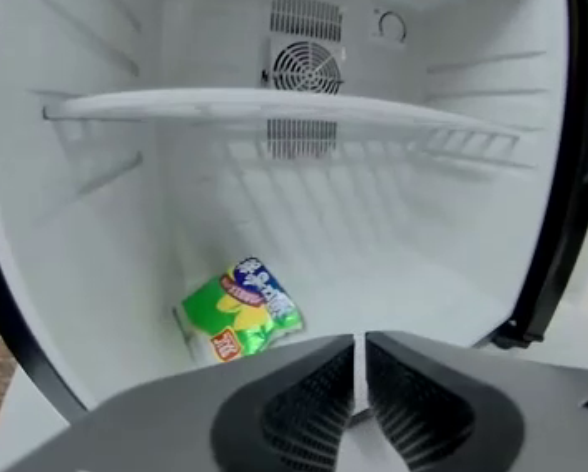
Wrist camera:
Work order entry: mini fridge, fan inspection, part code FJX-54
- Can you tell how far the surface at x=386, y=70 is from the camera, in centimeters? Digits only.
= 28.8
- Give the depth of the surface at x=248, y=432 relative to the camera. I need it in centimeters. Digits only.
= 5.4
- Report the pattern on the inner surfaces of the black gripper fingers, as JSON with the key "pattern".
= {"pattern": "fine grid-like texture"}
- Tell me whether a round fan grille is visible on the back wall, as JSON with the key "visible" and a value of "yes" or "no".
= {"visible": "yes"}
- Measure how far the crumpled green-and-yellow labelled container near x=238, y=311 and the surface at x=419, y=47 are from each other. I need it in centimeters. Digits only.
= 41.6
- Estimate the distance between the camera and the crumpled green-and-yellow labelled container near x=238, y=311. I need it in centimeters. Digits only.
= 24.4
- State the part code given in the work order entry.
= The part code is FJX-54.
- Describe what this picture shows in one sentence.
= A black and grey gripper reaches into a nearly empty white fridge, where a crumpled green, yellow and blue package lies at the bottom left beneath a shelf.
